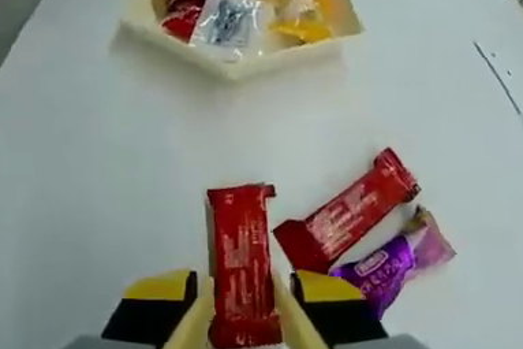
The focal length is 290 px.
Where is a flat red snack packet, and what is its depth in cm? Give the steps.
Location: (242, 262)
Endpoints: (211, 268), (269, 265)
Apparent size = √((269 - 211)² + (268 - 265)²) = 58 px
True size ≈ 2.8 cm
Depth = focal length · true size / apparent size = 290 · 2.8 / 58 = 14.0 cm
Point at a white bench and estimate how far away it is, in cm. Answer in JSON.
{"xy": [74, 173], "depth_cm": 16.0}
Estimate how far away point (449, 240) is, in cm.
15.3
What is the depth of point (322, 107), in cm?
20.0
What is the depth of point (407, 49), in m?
0.251
